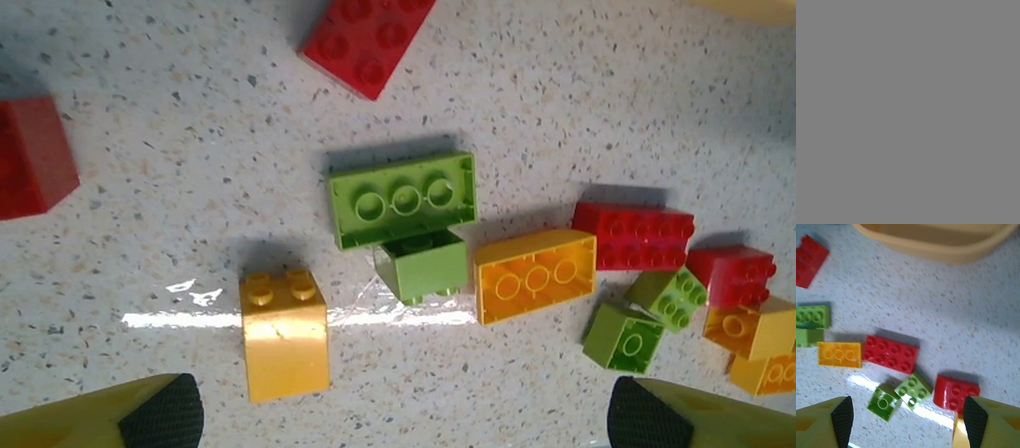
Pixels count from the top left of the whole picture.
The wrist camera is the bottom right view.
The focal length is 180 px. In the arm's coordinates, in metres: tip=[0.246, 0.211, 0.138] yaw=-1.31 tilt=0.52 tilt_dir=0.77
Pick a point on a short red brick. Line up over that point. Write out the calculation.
Short red brick: pixel (956, 392)
Spot straight below the gripper: (937, 366)
Gap right in the image ≈ 0.021 m
Gap up in the image ≈ -0.024 m
Image right, in the arm's axes = (cos(yaw), sin(yaw)) = (cos(-1.31), sin(-1.31)) = (0.258, -0.966)
Image up, in the arm's axes = (-sin(yaw), cos(yaw)) = (0.966, 0.258)
Move = gap right · image right + gap up · image up = 0.021 · (0.258, -0.966) + (-0.024) · (0.966, 0.258) = (-0.018, -0.026) m
Goal = tip + move = (0.246, 0.211) + (-0.018, -0.026) = (0.228, 0.185) m
Distance to move = √((-0.018)² + (-0.026)²) = 0.032 m
Lined up before the move (within 0.02 m)? 0.032 ≥ 0.02, so no
